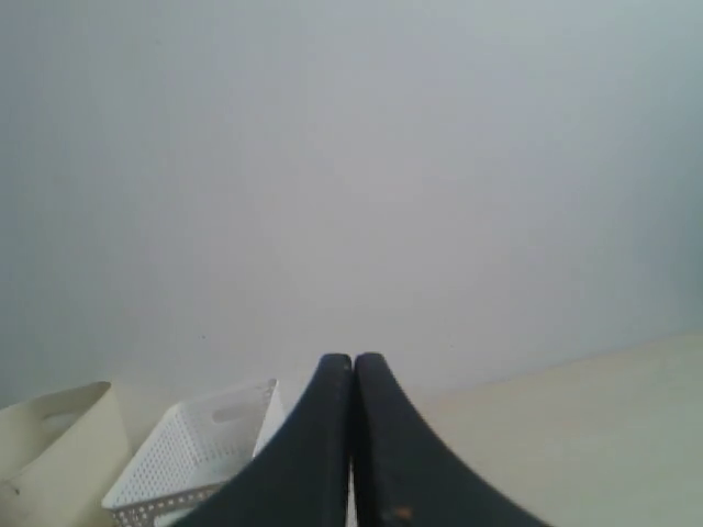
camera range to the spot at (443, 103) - 0.622 m.
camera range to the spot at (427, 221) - 0.654 m.
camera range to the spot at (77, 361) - 0.692 m.
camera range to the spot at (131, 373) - 0.697 m.
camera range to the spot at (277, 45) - 0.603 m.
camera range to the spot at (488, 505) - 0.065 m.
